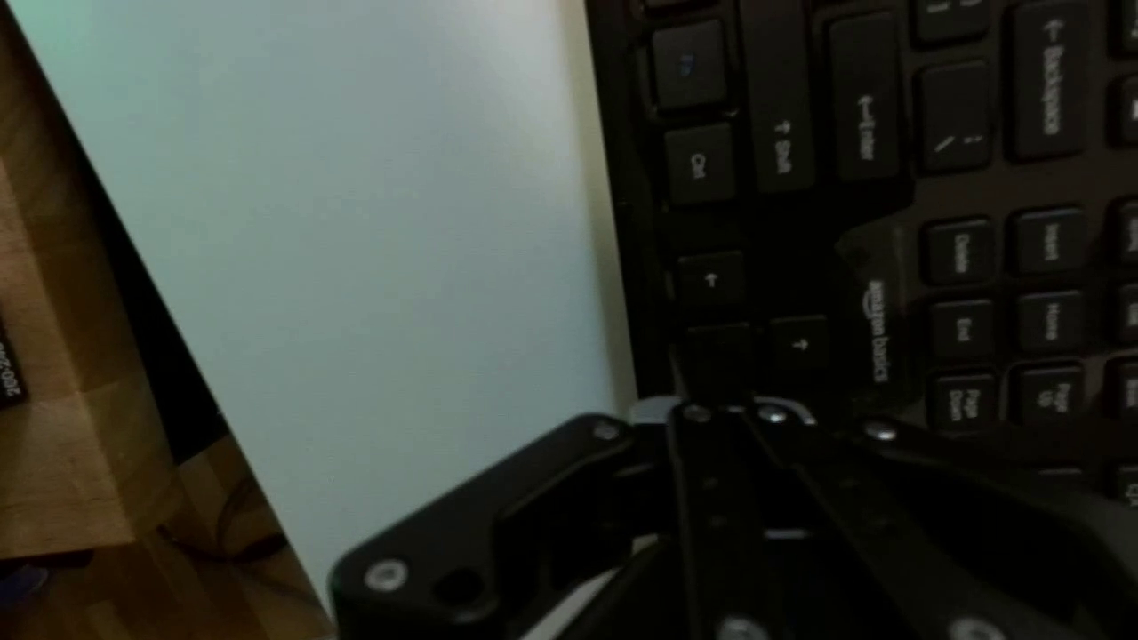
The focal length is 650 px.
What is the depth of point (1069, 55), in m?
0.142
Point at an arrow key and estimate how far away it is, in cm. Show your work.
Location: (800, 344)
Opposite edges: (798, 316), (803, 371)
Apparent size = sqrt((803 - 798)^2 + (371 - 316)^2) = 55 px
True size: about 1.4 cm
Depth = focal length * true size / apparent size = 650 * 1.4 / 55 = 16.5 cm
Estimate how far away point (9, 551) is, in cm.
24.0
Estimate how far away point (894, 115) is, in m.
0.151
